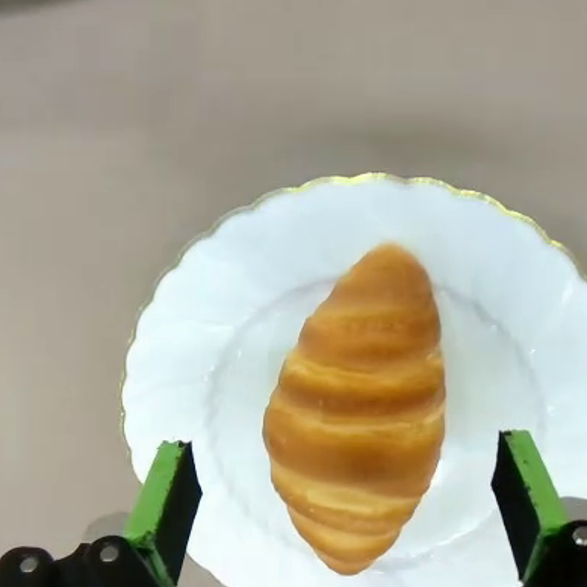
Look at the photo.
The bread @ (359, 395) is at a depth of 18.6 centimeters.
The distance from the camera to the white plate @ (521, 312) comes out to 20.0 centimeters.
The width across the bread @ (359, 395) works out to 6.5 centimeters.
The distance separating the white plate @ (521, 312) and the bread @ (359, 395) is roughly 7.1 centimeters.
